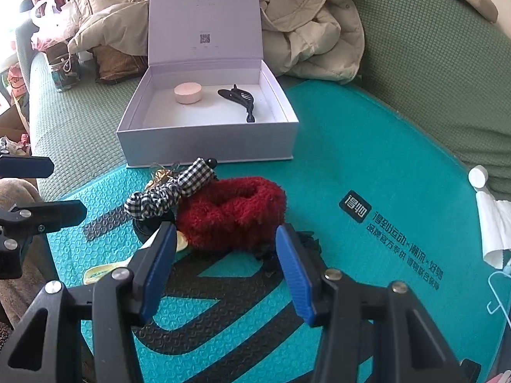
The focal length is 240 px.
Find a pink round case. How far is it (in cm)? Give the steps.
Position in the image: (187, 93)
Endpoints: (174, 96), (202, 90)
Apparent size = √((202 - 174)² + (96 - 90)²) = 29 px
Physical size ≈ 5.0 cm
Distance = focal length · physical size / apparent size = 240 · 5.0 / 29 = 41.4 cm
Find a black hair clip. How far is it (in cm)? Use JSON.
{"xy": [239, 100], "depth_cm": 40.4}
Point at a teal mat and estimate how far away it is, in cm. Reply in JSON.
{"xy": [363, 160], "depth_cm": 32.4}
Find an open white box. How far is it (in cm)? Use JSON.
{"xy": [208, 141], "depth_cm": 28.7}
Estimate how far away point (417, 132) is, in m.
0.38
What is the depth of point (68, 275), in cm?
19.5
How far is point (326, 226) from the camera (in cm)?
25.1
